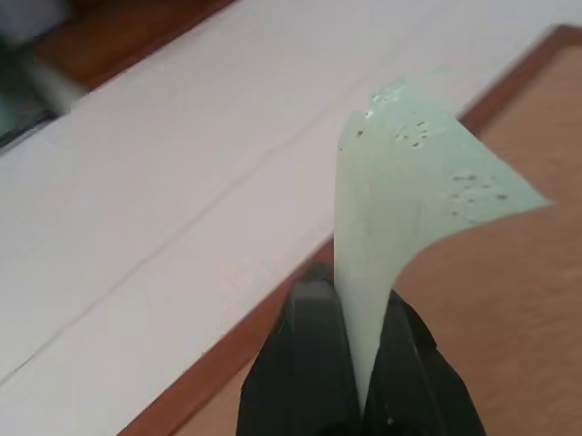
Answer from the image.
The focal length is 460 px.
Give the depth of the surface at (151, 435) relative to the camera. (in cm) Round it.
18 cm

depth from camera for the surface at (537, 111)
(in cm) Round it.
27 cm

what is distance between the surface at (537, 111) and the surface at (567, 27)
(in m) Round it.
0.12 m

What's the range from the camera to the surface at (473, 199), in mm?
64 mm

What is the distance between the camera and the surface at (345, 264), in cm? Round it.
8 cm

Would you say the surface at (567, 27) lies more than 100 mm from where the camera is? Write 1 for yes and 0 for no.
1

